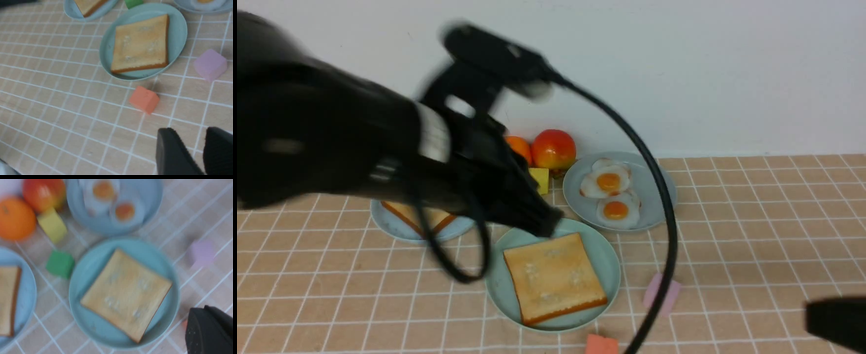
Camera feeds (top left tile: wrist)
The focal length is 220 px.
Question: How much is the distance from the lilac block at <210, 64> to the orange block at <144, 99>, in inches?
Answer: Straight line: 4.6 in.

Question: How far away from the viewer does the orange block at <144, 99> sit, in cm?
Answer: 38.1 cm or so.

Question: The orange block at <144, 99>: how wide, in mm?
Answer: I'd put it at 47 mm.

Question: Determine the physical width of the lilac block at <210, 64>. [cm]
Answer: Something like 4.6 cm.

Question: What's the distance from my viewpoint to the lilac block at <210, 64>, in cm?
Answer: About 35.2 cm.

